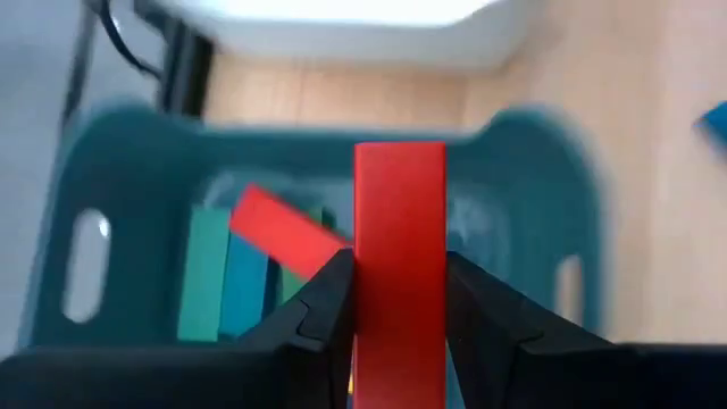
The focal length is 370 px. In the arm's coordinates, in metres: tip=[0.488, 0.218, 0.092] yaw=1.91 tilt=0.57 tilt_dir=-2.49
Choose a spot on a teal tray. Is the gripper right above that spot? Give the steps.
Teal tray: at (126, 160)
Spot straight below the gripper: (400, 272)
Error right in the picture ≈ -0.126 m
Error up in the picture ≈ 0.051 m
Picture right, in the arm's axes = (cos(yaw), sin(yaw)) = (cos(1.91), sin(1.91)) = (-0.333, 0.943)
Picture up, in the arm's axes = (-sin(yaw), cos(yaw)) = (-0.943, -0.333)
Move = error right · picture right + error up · picture up = -0.126 · (-0.333, 0.943) + 0.051 · (-0.943, -0.333) = (-0.006, -0.136) m
Goal = tip + move = (0.488, 0.218) + (-0.006, -0.136) = (0.482, 0.082) m
Distance to move = √((-0.006)² + (-0.136)²) = 0.136 m
Lined up (within 0.02 m)? 0.136 ≥ 0.02, so no
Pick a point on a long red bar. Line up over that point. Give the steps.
Long red bar: at (398, 240)
Spot straight below the gripper: (400, 272)
Error right in the picture ≈ 0.002 m
Error up in the picture ≈ 0.008 m
Picture right, in the arm's axes = (cos(yaw), sin(yaw)) = (cos(1.91), sin(1.91)) = (-0.333, 0.943)
Picture up, in the arm's axes = (-sin(yaw), cos(yaw)) = (-0.943, -0.333)
Move = error right · picture right + error up · picture up = 0.002 · (-0.333, 0.943) + 0.008 · (-0.943, -0.333) = (-0.008, -0.001) m
Goal = tip + move = (0.488, 0.218) + (-0.008, -0.001) = (0.480, 0.217) m
Distance to move = √((-0.008)² + (-0.001)²) = 0.008 m
Lined up to begin with (within 0.02 m)? 0.008 < 0.02, so yes
